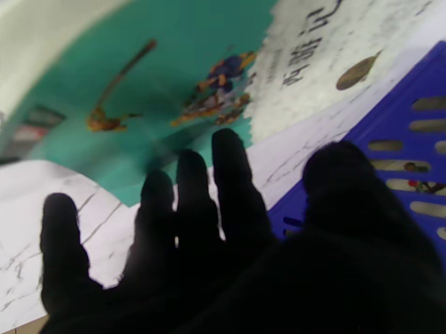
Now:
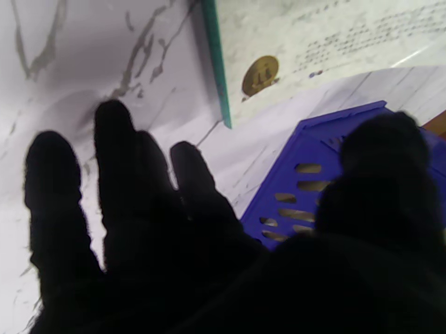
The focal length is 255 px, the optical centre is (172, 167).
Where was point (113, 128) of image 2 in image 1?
moved
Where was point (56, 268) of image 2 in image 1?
on the gripper
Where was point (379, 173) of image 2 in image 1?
on the gripper
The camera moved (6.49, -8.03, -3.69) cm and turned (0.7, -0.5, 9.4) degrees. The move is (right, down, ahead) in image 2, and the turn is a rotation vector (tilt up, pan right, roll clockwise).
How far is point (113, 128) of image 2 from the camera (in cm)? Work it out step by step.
In image 1: it moved, so can't triangulate
Estimated depth ≈ 10.3 cm
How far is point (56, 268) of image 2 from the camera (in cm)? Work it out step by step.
In image 1: it moves with the camera, so can't triangulate
Estimated depth ≈ 8.0 cm
